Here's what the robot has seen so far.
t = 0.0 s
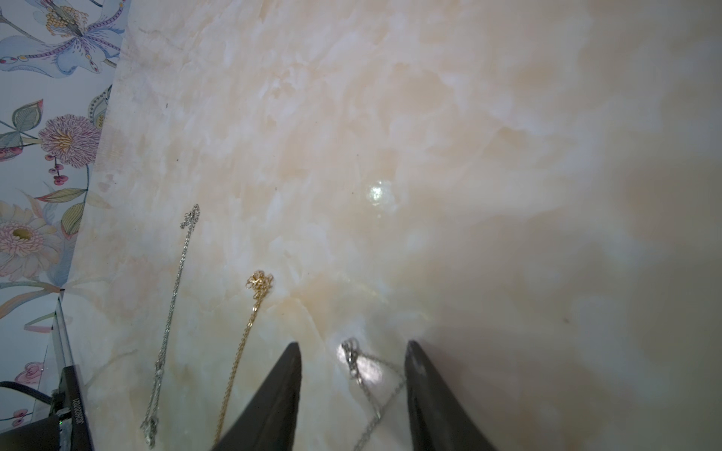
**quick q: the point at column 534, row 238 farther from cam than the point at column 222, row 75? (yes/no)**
No

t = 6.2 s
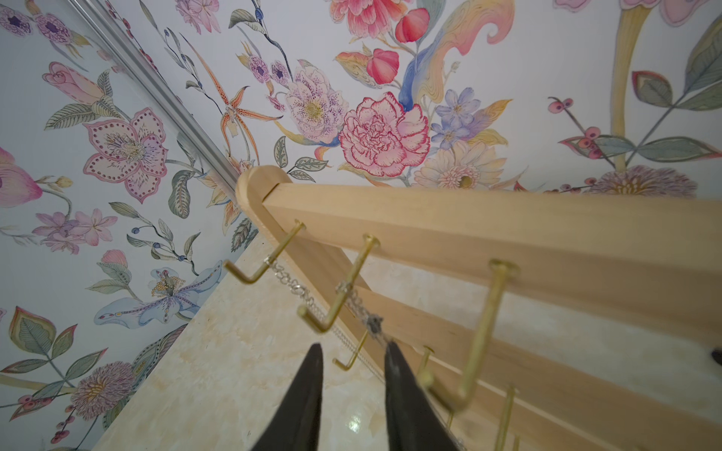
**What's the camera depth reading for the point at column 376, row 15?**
28.2 centimetres

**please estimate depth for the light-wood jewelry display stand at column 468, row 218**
6.4 centimetres

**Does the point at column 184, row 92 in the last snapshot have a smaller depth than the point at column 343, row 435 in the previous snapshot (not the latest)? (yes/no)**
No

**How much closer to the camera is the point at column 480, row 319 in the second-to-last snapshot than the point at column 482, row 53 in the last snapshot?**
17.6 centimetres

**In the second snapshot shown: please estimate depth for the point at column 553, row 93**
25.9 centimetres

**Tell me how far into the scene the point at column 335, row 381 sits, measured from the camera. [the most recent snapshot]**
32.8 centimetres

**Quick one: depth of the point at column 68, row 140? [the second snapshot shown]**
44.3 centimetres

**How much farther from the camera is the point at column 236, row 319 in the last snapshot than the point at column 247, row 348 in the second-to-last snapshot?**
33.8 centimetres

